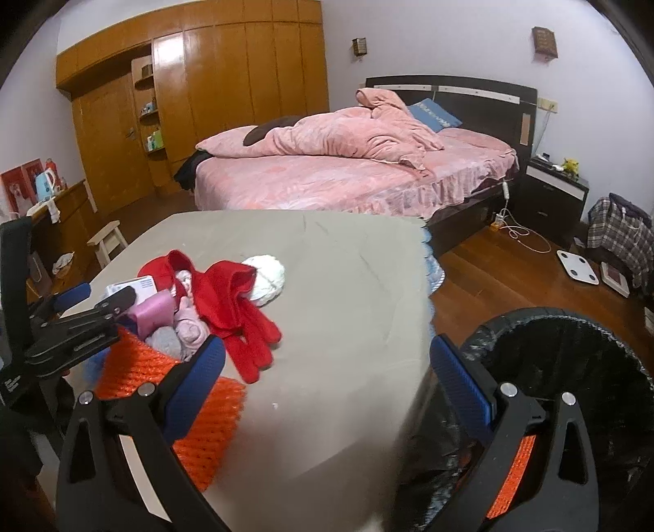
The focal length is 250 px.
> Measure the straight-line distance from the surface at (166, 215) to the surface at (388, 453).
Roughly 2497 mm.
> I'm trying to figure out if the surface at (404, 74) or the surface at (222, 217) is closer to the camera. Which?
The surface at (222, 217).
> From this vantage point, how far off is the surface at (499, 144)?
Roughly 1319 mm.
